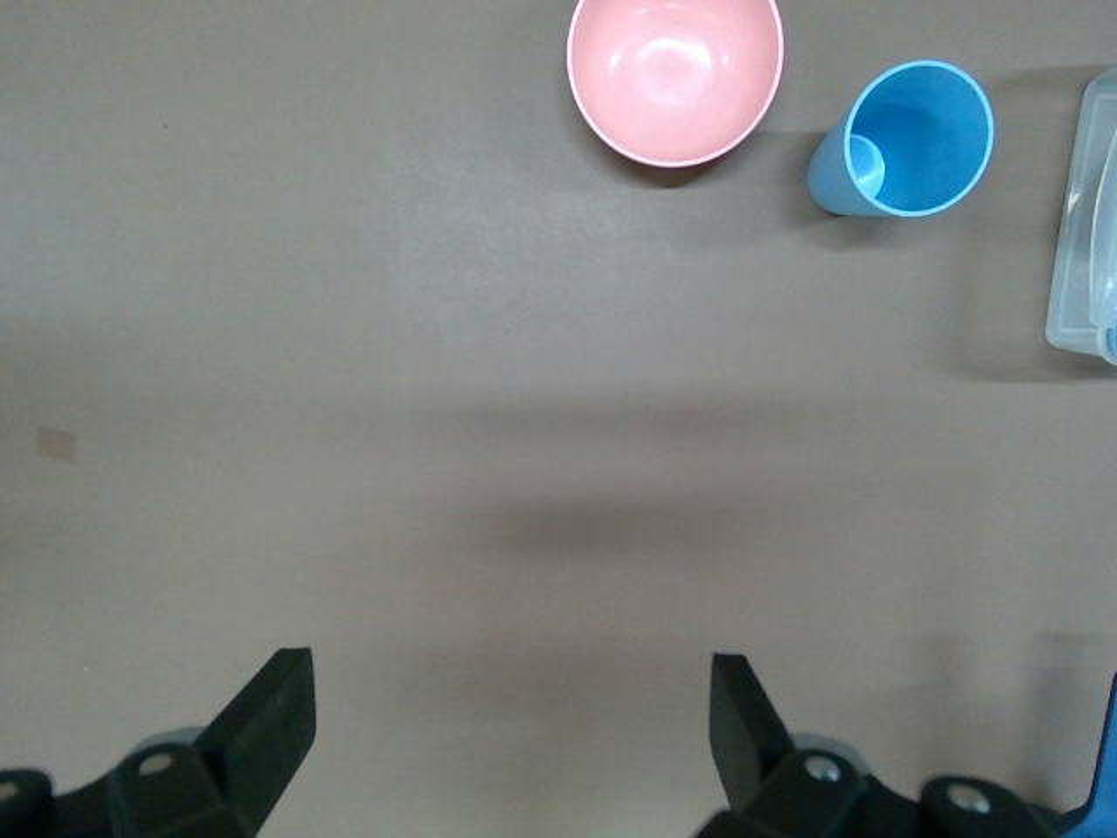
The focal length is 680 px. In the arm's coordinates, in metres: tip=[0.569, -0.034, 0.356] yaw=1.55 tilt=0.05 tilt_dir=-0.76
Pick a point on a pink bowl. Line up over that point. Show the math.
Pink bowl: pixel (672, 77)
Going straight down, the gripper lands at: (558, 429)
Error right in the image ≈ 0.081 m
Error up in the image ≈ 0.248 m
Image right, in the arm's axes = (cos(yaw), sin(yaw)) = (cos(1.55), sin(1.55)) = (0.021, 1.000)
Image up, in the arm's axes = (-sin(yaw), cos(yaw)) = (-1.000, 0.021)
Move = error right × image right + error up × image up = 0.081 × (0.021, 1.000) + 0.248 × (-1.000, 0.021) = (-0.246, 0.086) m
New position = tip + move = (0.569, -0.034) + (-0.246, 0.086) = (0.323, 0.052) m
Length of the move = √((-0.246)² + 0.086²) = 0.261 m
Lined up to begin with (within 0.02 m)? 0.261 ≥ 0.02, so no
